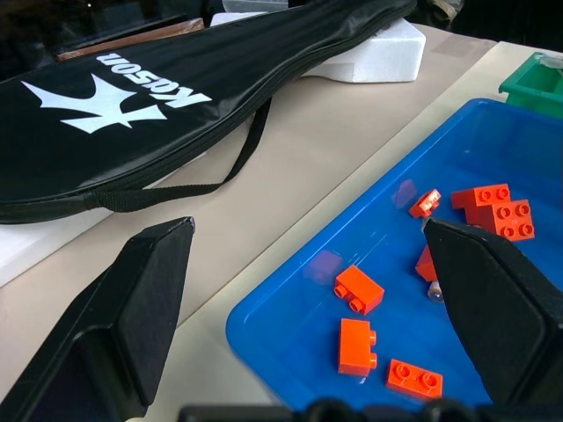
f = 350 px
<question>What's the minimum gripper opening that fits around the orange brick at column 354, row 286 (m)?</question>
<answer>Probably around 0.022m.</answer>
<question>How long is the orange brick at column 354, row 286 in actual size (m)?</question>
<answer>Maybe 0.032m.</answer>
